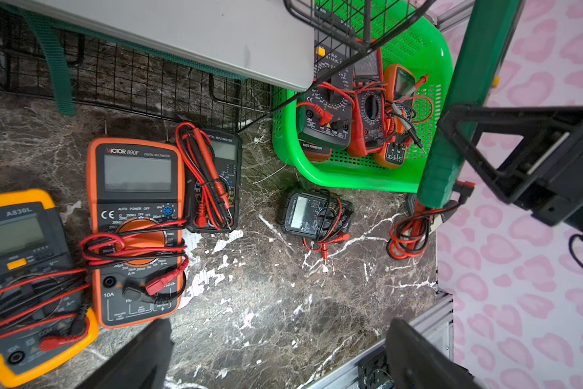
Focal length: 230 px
### What length does the orange multimeter at (133,250) have? Answer in a sentence.
It comes to about 6.7 inches.

### Please report the distance between the lens and the black multimeter at (226,140). Answer in a sentence.
I'd say 11.0 inches.

### Is it the yellow multimeter at (25,307) or the green basket that's closer to the camera? Tell me briefly.
Looks like the yellow multimeter.

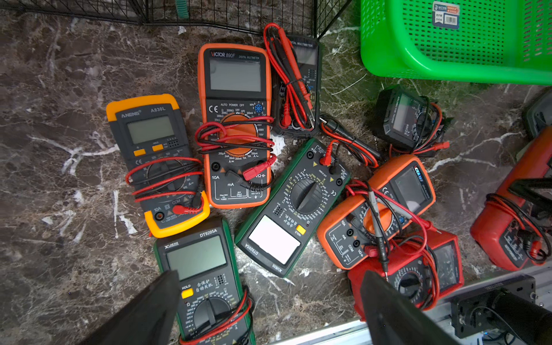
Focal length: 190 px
### Please report the distance between the lens and the green-cased meter at (215,307). Answer in a sentence.
I'd say 9.2 inches.

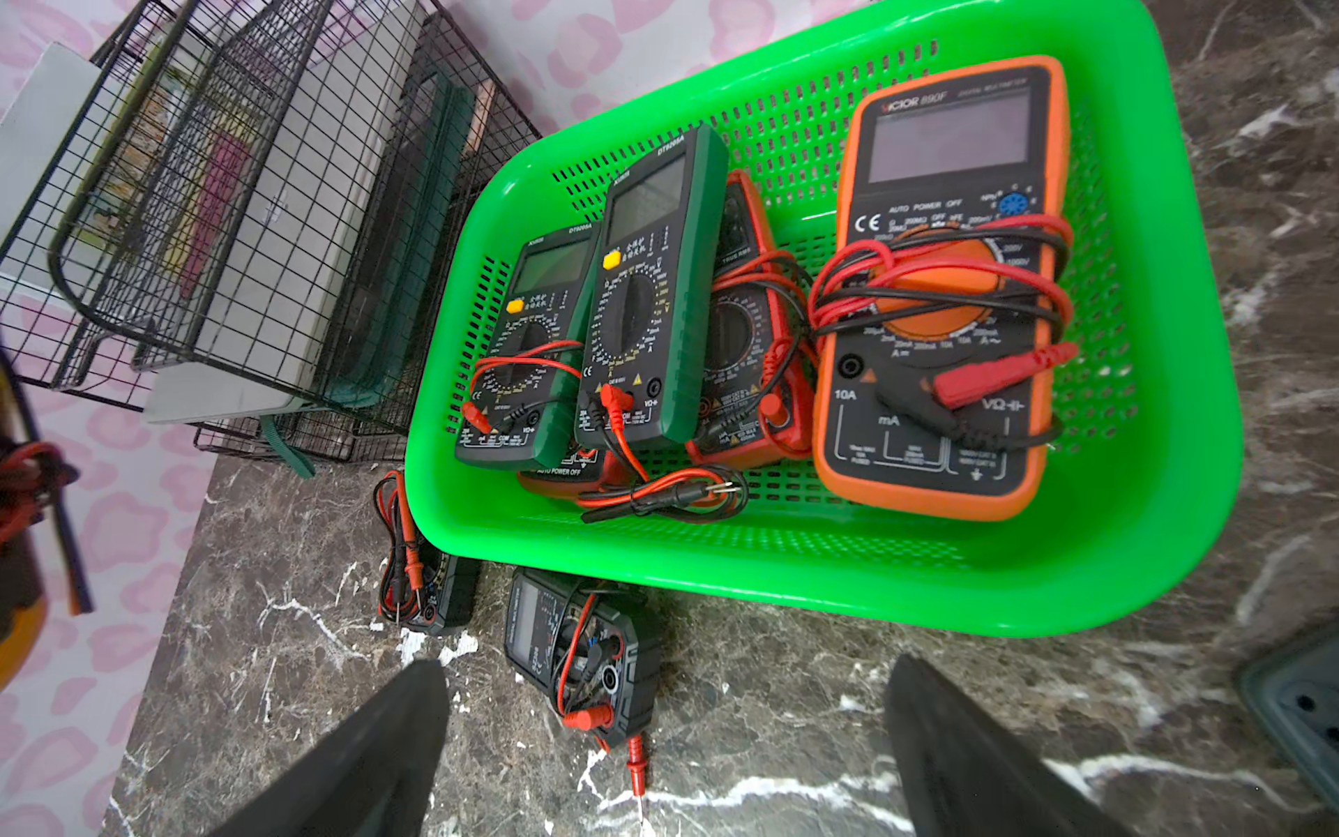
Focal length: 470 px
### Please report the distance between the lens and the dark green multimeter at (653,259). Answer in a sentence.
I'd say 10.1 inches.

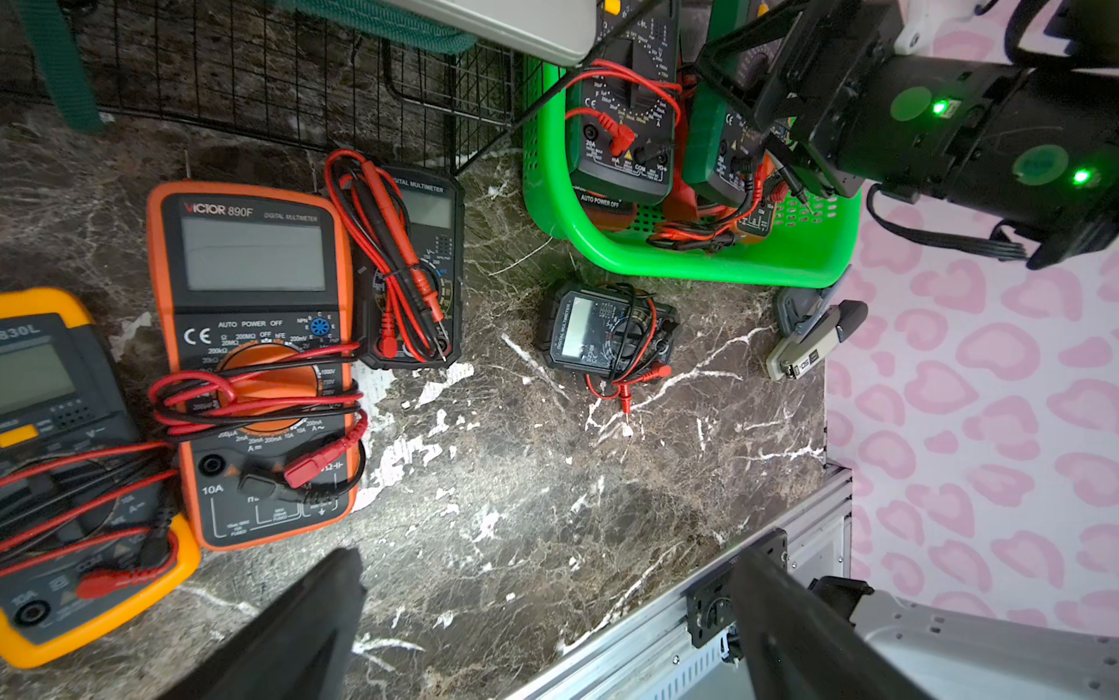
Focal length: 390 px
### Please report the distance between the lens and the orange multimeter at (262,416). Answer in a sentence.
I'd say 7.4 inches.

